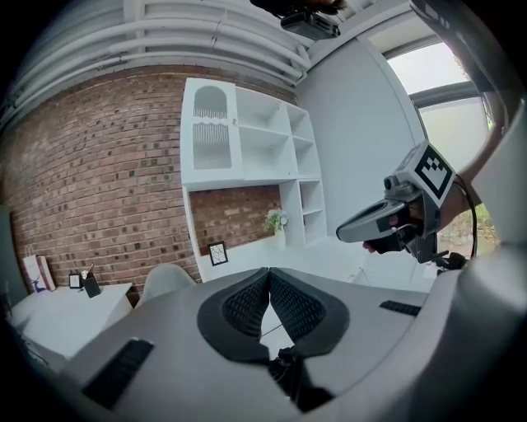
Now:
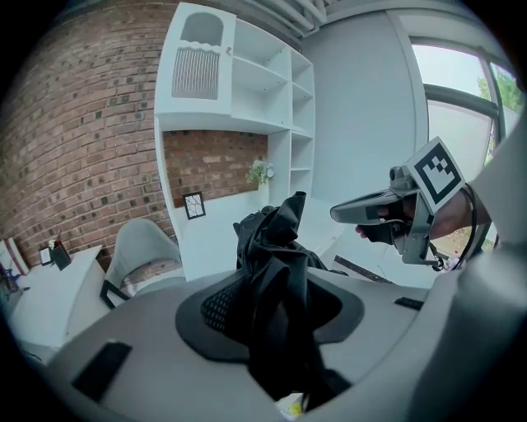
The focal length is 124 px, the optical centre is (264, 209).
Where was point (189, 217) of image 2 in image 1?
[214, 263]
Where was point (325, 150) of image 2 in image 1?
[334, 187]
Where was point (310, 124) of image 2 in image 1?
[315, 167]
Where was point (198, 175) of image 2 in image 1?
[221, 226]
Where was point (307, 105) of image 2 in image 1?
[310, 151]
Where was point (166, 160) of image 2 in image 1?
[193, 215]
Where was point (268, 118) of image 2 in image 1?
[276, 170]
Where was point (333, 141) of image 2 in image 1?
[340, 177]
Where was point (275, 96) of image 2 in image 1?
[280, 151]
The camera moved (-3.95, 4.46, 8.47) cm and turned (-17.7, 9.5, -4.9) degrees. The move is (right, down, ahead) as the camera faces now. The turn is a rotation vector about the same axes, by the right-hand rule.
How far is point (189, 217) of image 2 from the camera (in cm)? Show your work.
Match in image 1: (214, 263)
Lens distortion: too large to triangulate
Estimated depth ~ 66.5 cm
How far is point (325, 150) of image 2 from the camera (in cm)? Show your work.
Match in image 1: (334, 187)
Lens distortion: too large to triangulate
Estimated depth ~ 111.8 cm
